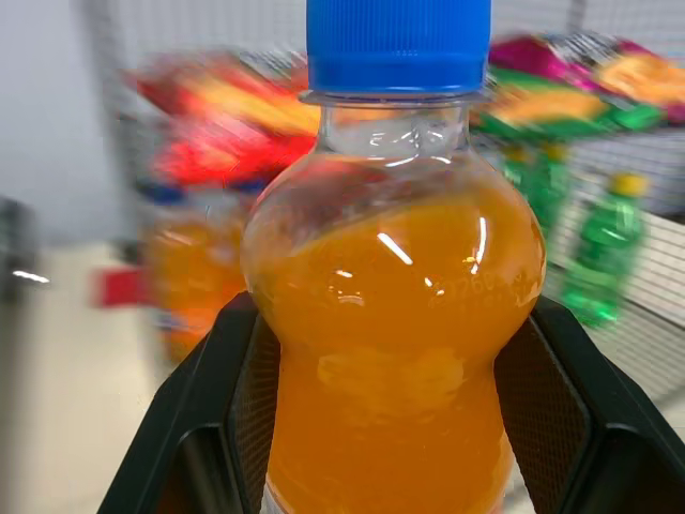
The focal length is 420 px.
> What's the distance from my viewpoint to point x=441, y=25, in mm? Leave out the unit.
60
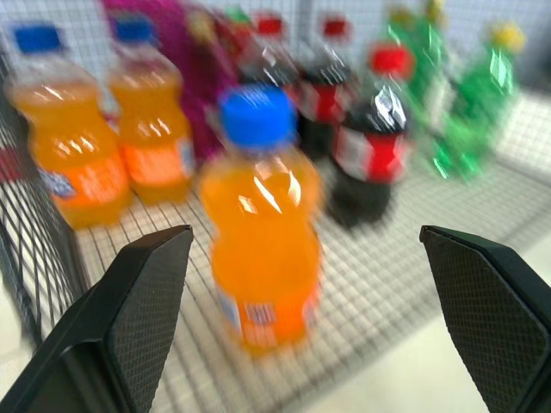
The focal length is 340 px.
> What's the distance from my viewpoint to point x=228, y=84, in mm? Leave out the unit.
332
